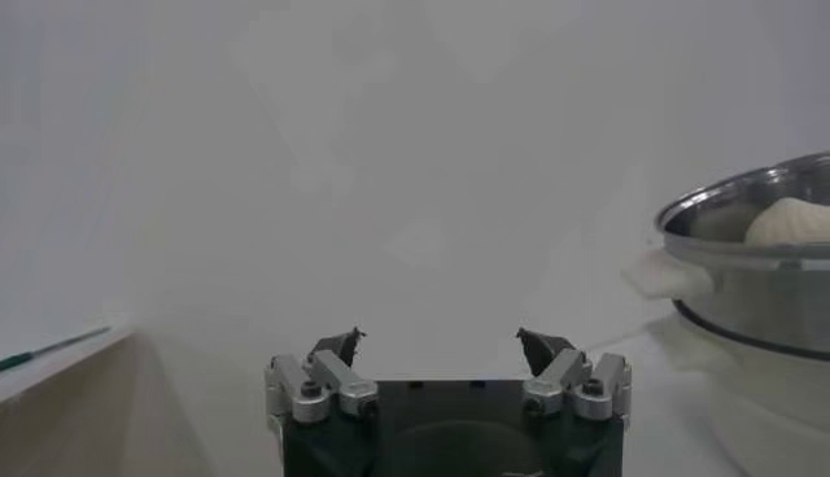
What is the true length of the white handle at pixel (x=662, y=278), not its size in pixels, in centimetres? No need to be exact.
=> 7 centimeters end to end.
